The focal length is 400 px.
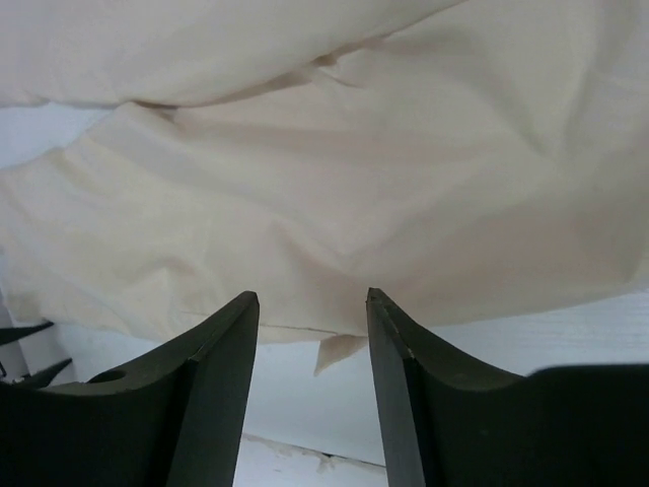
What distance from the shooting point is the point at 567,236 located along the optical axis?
204 mm

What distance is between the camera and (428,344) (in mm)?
91

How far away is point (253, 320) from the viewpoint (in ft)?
0.452

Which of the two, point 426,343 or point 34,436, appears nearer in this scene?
point 34,436

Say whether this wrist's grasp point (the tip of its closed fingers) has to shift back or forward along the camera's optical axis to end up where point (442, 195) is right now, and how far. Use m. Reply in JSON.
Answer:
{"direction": "forward", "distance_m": 0.083}

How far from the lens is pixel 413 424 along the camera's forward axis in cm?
7.1

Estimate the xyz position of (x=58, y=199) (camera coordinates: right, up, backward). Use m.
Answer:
(-0.312, 0.055, -0.462)

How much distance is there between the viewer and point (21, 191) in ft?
1.653

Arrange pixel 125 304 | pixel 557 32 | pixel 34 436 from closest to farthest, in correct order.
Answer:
pixel 34 436 < pixel 557 32 < pixel 125 304

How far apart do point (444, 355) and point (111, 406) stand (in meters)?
0.062

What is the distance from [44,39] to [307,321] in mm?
387

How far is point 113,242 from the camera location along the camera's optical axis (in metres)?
0.423

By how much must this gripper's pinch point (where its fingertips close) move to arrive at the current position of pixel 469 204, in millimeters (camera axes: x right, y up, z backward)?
(86, 43, -77)

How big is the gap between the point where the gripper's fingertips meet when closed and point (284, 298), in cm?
17.0

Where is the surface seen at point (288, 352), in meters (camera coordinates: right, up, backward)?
(-0.031, -0.087, -0.329)

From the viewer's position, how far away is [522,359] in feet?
0.761

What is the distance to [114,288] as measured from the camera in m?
0.444

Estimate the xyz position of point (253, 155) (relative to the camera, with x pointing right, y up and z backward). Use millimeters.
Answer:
(-54, 67, -295)

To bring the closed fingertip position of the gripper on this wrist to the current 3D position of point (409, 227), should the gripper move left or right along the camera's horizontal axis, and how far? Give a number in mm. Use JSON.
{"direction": "right", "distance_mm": 56}

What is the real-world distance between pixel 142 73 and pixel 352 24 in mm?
201

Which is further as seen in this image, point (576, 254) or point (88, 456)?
point (576, 254)

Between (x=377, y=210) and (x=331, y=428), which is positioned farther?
(x=331, y=428)

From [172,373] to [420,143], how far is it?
0.643 ft

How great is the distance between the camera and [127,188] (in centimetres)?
38.6

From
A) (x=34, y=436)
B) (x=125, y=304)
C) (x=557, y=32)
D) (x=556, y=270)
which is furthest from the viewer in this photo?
(x=125, y=304)

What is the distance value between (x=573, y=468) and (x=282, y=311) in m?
0.297

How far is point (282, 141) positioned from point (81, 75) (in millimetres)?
244
